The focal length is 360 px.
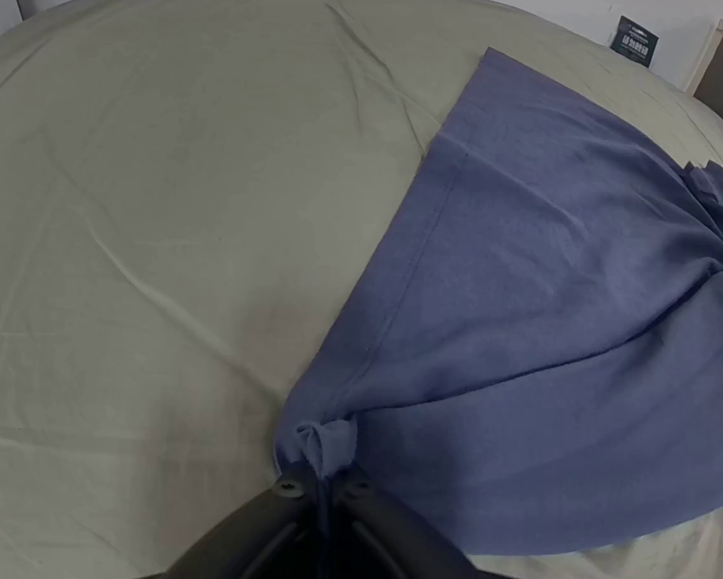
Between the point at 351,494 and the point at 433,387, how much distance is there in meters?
0.065

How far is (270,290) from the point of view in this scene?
0.140 m

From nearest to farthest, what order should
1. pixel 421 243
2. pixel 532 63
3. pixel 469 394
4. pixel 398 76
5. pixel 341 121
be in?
1. pixel 469 394
2. pixel 421 243
3. pixel 341 121
4. pixel 398 76
5. pixel 532 63

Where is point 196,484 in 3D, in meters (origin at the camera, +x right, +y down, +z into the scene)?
(-0.052, 0.063, 0.096)

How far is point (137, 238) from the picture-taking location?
0.145m

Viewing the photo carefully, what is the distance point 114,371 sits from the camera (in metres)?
0.111

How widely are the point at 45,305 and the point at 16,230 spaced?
71 mm

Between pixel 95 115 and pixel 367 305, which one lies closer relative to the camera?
pixel 367 305

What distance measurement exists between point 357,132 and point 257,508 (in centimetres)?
20.0

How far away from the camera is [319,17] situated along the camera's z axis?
0.347m

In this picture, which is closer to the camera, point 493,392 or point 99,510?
point 99,510

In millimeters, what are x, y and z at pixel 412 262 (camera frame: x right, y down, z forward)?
(25, -13, 174)

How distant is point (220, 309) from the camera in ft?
0.434

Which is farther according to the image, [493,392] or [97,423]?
[493,392]

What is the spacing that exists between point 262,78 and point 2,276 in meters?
0.222

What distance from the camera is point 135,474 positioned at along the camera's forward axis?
0.093 meters

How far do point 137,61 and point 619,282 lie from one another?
43.9cm

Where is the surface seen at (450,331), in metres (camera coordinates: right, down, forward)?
(0.041, 0.019, 0.161)

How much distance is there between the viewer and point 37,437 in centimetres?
9.0

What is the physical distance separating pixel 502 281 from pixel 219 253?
0.139 meters

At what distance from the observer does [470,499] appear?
0.125m

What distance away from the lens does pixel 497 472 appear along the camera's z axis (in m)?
0.132

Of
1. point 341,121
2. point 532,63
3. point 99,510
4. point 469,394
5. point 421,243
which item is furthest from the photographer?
point 532,63
